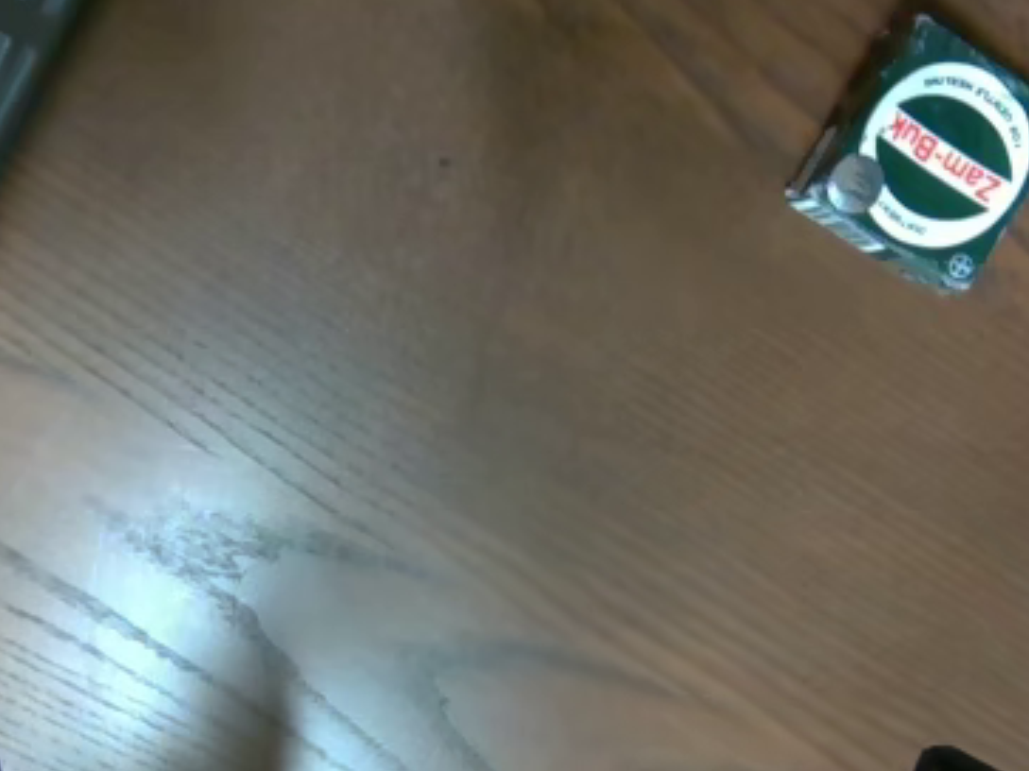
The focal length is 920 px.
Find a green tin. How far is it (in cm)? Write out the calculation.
Pixel: (939, 140)
Edges: (845, 101), (1013, 212)
Size in pixels = sqrt((1013 - 845)^2 + (212 - 101)^2) = 201 px
Actual size: about 6.5 cm
Depth = focal length * actual size / size in pixels = 920 * 6.5 / 201 = 29.8 cm
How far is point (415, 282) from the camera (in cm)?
31.5
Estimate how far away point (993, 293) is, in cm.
32.2
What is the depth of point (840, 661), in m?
0.352
